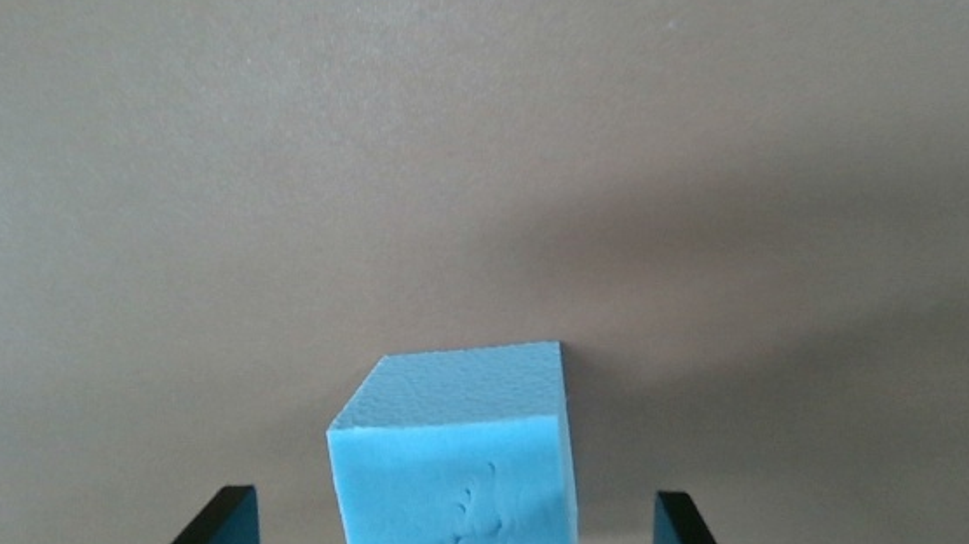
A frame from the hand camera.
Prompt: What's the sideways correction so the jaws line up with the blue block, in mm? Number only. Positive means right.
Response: -3

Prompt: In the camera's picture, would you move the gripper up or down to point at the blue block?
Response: up

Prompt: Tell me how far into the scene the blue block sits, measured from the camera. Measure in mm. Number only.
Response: 165

